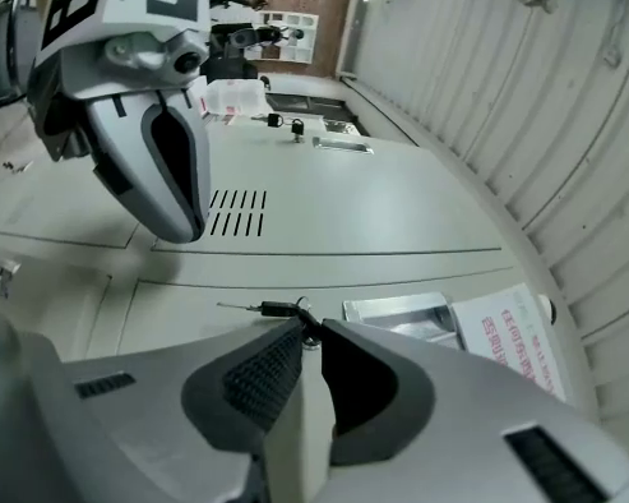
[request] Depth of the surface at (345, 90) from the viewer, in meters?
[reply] 3.168 meters.
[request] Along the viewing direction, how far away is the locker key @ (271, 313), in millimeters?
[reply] 133 millimeters.
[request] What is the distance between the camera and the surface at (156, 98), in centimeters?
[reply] 8.1 centimeters.
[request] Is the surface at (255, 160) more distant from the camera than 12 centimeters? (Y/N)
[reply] Y.
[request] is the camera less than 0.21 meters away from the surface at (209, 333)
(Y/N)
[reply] Y.
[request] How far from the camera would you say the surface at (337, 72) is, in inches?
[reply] 131.8 inches.
